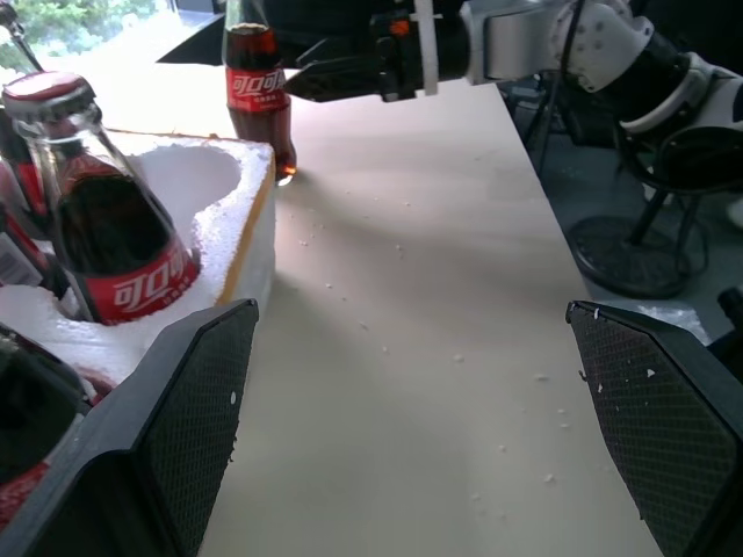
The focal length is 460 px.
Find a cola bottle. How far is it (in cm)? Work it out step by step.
Pixel: (128, 263)
Opposite edges: (47, 72), (149, 314)
Apparent size = √((149 - 47)² + (314 - 72)²) = 263 px
True size ≈ 9.7 cm
Distance = focal length × true size / apparent size = 460 × 9.7 / 263 = 17.0 cm
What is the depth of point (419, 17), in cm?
30.3
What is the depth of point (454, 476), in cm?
24.0
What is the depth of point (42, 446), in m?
0.131
